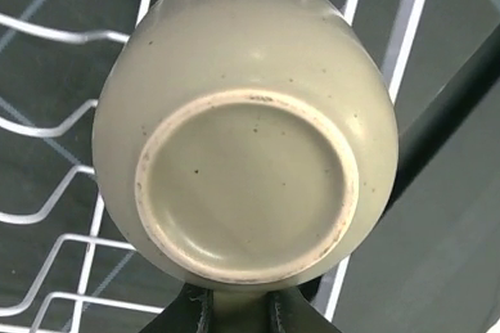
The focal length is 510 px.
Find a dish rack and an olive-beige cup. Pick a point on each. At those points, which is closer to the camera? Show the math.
Dish rack: at (19, 322), depth ≈ 25.5 cm
Olive-beige cup: at (244, 135), depth ≈ 8.4 cm
Depths: 8.4 < 25.5
Closer to the camera: olive-beige cup
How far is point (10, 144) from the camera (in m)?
0.236
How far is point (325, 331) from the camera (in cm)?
8.9
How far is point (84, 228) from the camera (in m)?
0.251
